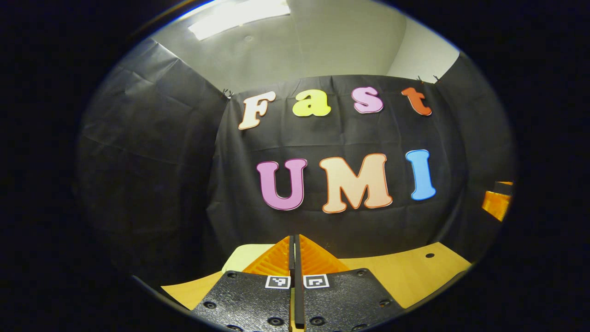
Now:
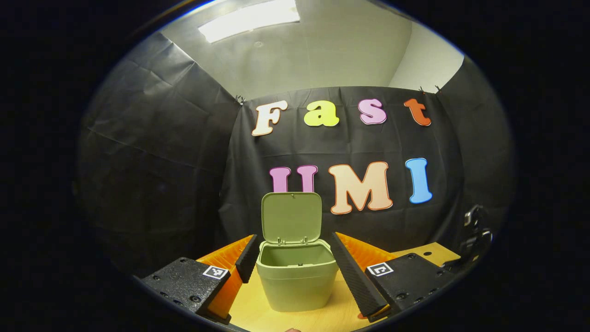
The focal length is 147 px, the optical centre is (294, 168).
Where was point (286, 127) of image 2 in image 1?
[274, 118]
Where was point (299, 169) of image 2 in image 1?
[287, 164]
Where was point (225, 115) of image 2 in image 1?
[211, 109]
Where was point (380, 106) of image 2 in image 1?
[375, 94]
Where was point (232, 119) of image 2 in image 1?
[219, 113]
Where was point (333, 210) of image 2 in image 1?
[326, 208]
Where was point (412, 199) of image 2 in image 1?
[414, 195]
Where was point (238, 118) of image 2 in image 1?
[225, 112]
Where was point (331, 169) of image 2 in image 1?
[322, 163]
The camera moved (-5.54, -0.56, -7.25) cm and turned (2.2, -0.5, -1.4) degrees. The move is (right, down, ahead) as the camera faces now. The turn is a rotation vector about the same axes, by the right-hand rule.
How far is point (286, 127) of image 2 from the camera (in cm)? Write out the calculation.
Match in image 1: (274, 118)
Lens distortion: too large to triangulate
Depth by eye ~ 92.2 cm
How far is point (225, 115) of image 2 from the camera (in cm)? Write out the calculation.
Match in image 1: (211, 109)
Lens distortion: too large to triangulate
Depth by eye ~ 90.9 cm
